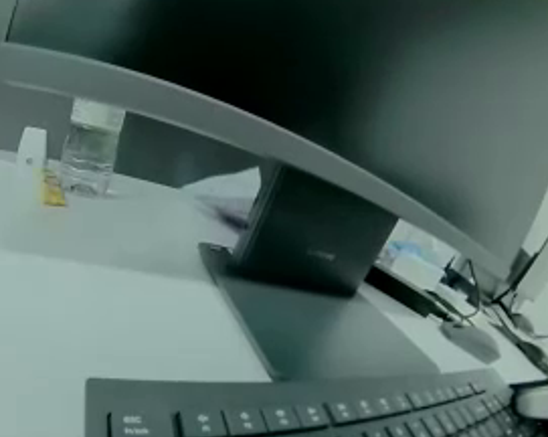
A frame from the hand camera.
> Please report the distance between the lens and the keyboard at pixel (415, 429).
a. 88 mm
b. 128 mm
b.
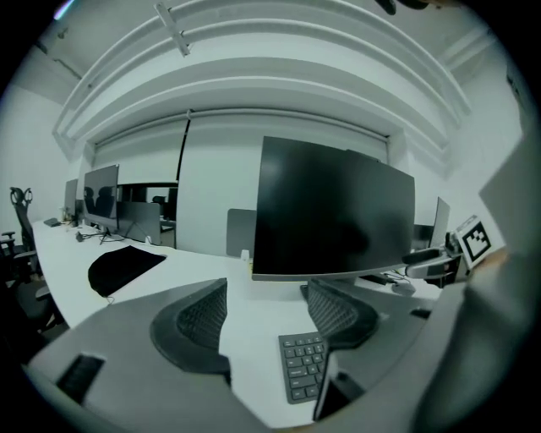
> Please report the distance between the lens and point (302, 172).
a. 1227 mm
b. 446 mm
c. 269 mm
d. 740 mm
c.
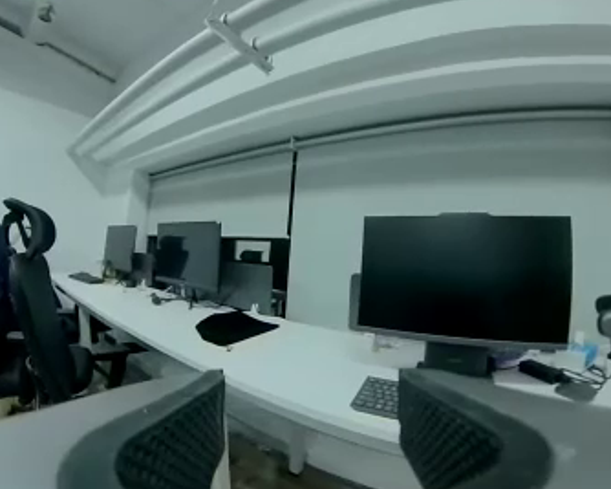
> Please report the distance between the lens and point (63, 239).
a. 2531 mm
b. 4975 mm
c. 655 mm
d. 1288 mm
a.
